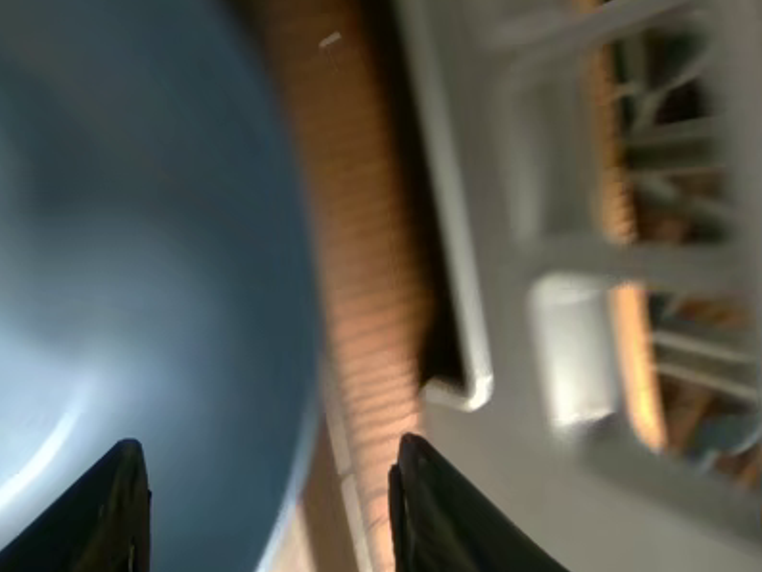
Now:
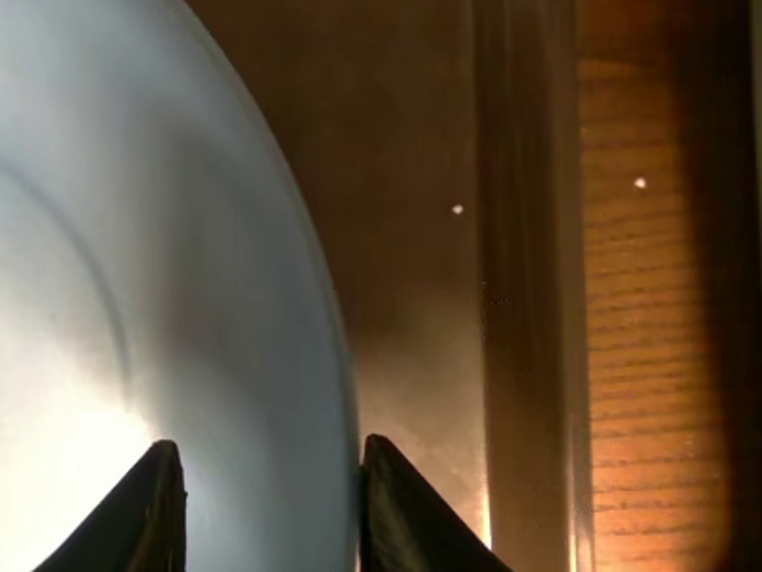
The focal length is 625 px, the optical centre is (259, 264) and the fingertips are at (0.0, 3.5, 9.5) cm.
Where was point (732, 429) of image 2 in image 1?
[420, 221]
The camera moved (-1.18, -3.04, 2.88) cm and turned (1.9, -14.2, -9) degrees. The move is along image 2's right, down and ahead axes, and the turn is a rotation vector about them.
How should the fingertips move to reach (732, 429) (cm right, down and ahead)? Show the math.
Same point in image 1: (420, 221)
Lens distortion: small
With the camera's turn undone = (420, 221) rotated by (-1.9, 14.2, 9) degrees = (603, 280)
Shift in y = 280 - 429 = -149 px
Pixels from centre = 280 - 264 = 16 px
Depth = (focal length * move down - pixels from centre * move ahead) / shift = (625 * (-3.04) - 16 * 2.88) / (-149) = (-1900 - 46.08) / (-149) = -1946.08 / (-149) = 13.1 cm
Right of the camera: about 10.1 cm
Down from the camera: about 3.5 cm
From the fingertips = (right, down, depth) - fingertips = (10.1, 3.5, 13.1) - (0.0, 3.5, 9.5) = (10.1, 0.0, 3.6) cm
Between the fingers? no
